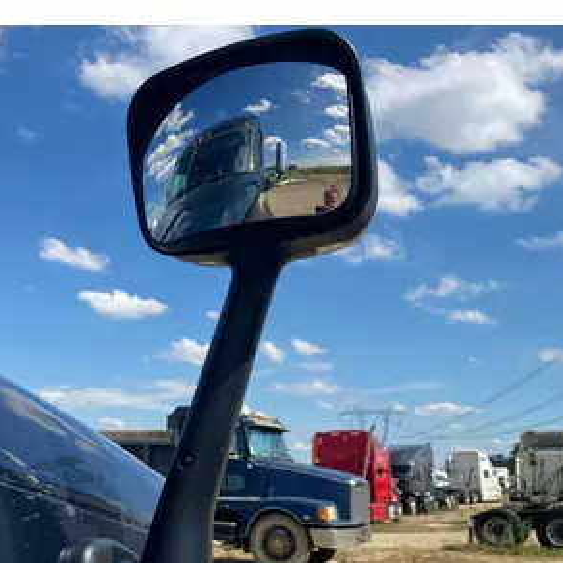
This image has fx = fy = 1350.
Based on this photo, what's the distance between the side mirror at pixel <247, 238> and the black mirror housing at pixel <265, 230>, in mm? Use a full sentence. The straight-line distance between the side mirror at pixel <247, 238> and the black mirror housing at pixel <265, 230> is 23 millimeters.
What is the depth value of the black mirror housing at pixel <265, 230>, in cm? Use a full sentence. Looking through the camera, the black mirror housing at pixel <265, 230> is about 145.4 centimeters away.
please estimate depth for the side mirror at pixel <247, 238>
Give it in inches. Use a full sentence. The distance from the camera to the side mirror at pixel <247, 238> is 57.7 inches.
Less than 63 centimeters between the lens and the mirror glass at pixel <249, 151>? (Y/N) N.
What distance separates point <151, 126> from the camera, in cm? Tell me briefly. The distance from the camera to point <151, 126> is 166.2 centimeters.
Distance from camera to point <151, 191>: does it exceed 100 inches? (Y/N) N.
